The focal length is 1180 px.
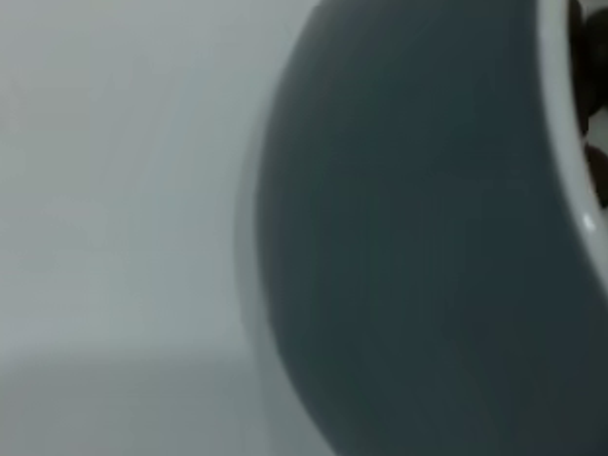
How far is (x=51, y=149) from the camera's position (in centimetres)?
15.7

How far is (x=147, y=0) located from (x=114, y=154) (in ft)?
0.071

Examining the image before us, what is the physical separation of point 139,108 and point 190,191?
0.013 m

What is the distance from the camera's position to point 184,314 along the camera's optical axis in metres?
0.158

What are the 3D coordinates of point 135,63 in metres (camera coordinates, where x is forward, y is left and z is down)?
(0.161, 0.023, -0.022)

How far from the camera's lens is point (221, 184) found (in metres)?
0.162

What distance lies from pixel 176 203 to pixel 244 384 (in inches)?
1.03

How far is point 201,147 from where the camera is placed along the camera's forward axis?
16.2 centimetres

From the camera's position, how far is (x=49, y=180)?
15.6 cm

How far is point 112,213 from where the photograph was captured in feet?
0.517

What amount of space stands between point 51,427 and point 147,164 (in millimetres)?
37

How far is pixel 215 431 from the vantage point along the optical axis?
157 mm

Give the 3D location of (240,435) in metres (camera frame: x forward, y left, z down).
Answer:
(0.157, 0.008, 0.028)

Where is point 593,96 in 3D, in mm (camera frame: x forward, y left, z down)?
(179, -43, -20)

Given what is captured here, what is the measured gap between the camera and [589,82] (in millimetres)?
179

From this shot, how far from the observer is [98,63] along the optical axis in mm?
160

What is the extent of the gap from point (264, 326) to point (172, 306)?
13mm
